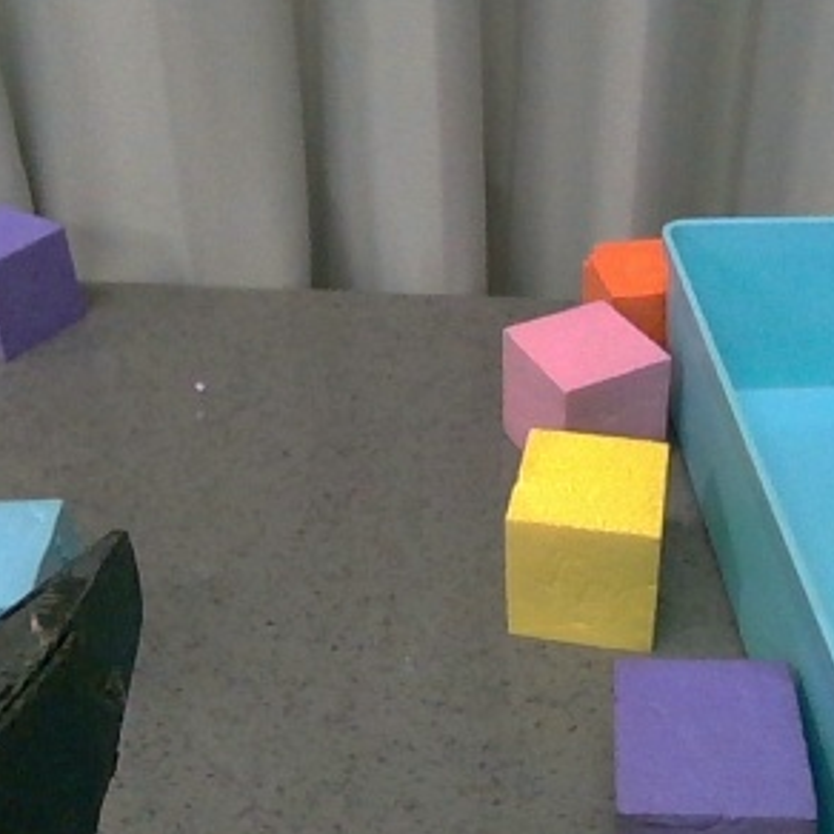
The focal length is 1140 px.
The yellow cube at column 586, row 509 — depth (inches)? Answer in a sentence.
The estimated depth of the yellow cube at column 586, row 509 from the camera is 17.3 inches.
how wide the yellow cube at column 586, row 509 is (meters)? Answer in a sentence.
The real-world width of the yellow cube at column 586, row 509 is close to 0.058 meters.
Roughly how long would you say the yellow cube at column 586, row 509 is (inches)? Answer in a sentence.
The true length of the yellow cube at column 586, row 509, not its pixel size, is 3.3 inches.
